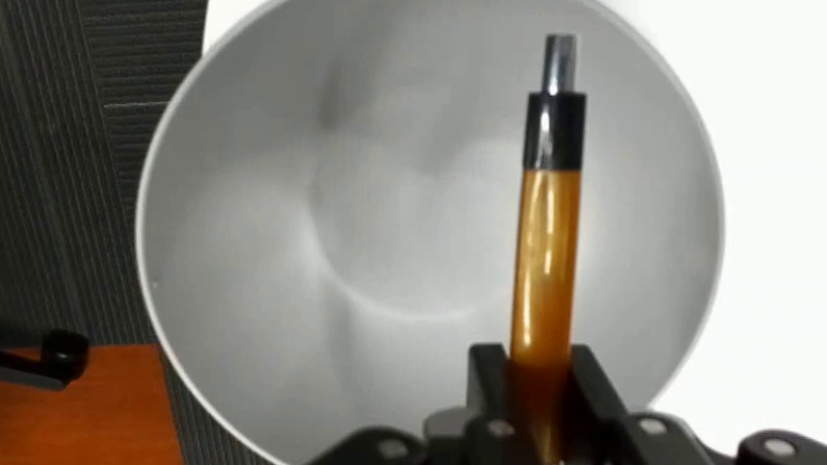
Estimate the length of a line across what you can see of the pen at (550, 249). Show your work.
Actual size ≈ 1.1 cm
Edges: (516, 247), (576, 251)
Size in pixels = √((576 − 516)² + (251 − 247)²) = 60 px
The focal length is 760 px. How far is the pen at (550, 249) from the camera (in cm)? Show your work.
Distance from the camera = focal length × actual size ÷ size in pixels = 760 × 1.1 ÷ 60 = 13.9 cm
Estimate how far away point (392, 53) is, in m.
0.250
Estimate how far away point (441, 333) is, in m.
0.291
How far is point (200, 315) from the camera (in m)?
0.247
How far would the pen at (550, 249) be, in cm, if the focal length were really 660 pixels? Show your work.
Distance from the camera = focal length × actual size ÷ size in pixels = 660 × 1.1 ÷ 60 = 12.1 cm
